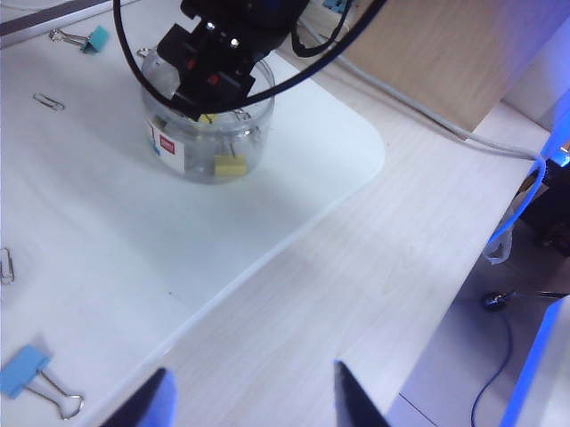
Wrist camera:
If you scatter-plot the objects' pixel coordinates on matplotlib's default y-up axes without inverting them, which of the bright blue clip near (27, 374) or the teal clip near (89, 38) is plotted lower?
1. the bright blue clip 2. the teal clip
2
Would a depth camera at this viewpoint give the bright blue clip near (27, 374) a lesser depth reading than the teal clip near (89, 38)?
1. yes 2. no
1
First claim: the bright blue clip near (27, 374) is not nearer the camera than the teal clip near (89, 38). Second claim: the teal clip near (89, 38) is not nearer the camera than the bright blue clip near (27, 374). Which is accurate, the first claim or the second claim?
1. the second claim 2. the first claim
1
